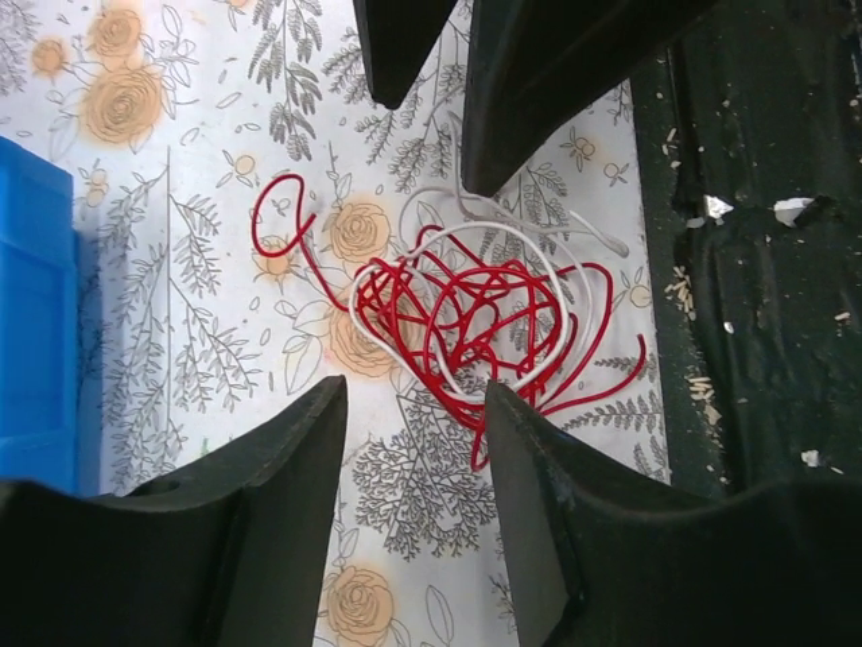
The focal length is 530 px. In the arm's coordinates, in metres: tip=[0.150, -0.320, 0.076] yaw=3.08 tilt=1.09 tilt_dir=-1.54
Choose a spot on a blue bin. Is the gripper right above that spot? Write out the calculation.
Blue bin: pixel (37, 236)
Spot straight below the gripper: (441, 404)
Offset right in the image ≈ -0.151 m
Offset up in the image ≈ 0.062 m
Image right, in the arm's axes = (cos(yaw), sin(yaw)) = (cos(3.08), sin(3.08)) = (-0.998, 0.062)
Image up, in the arm's axes = (-sin(yaw), cos(yaw)) = (-0.062, -0.998)
Move = offset right × image right + offset up × image up = -0.151 × (-0.998, 0.062) + 0.062 × (-0.062, -0.998) = (0.147, -0.071) m
Goal = tip + move = (0.150, -0.320) + (0.147, -0.071) = (0.297, -0.391) m
Distance to move = √(0.147² + (-0.071)²) = 0.163 m
Lined up (within 0.02 m)? 0.163 ≥ 0.02, so no
